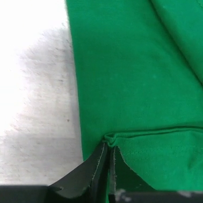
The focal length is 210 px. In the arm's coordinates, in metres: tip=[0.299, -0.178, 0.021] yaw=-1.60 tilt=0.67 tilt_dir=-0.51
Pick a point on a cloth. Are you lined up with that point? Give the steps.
Cloth: pixel (170, 91)
Going straight down, the gripper lands at: (106, 146)
Error right in the image ≈ 0.050 m
Error up in the image ≈ 0.038 m
Image right, in the arm's axes = (cos(yaw), sin(yaw)) = (cos(-1.60), sin(-1.60)) = (-0.029, -1.000)
Image up, in the arm's axes = (-sin(yaw), cos(yaw)) = (1.000, -0.029)
Move = error right * image right + error up * image up = 0.050 * (-0.029, -1.000) + 0.038 * (1.000, -0.029) = (0.037, -0.051) m
Goal = tip + move = (0.299, -0.178) + (0.037, -0.051) = (0.336, -0.229) m
Distance to move = sqrt(0.037^2 + (-0.051)^2) = 0.063 m
Lined up (within 0.02 m)? 0.063 >= 0.02, so no
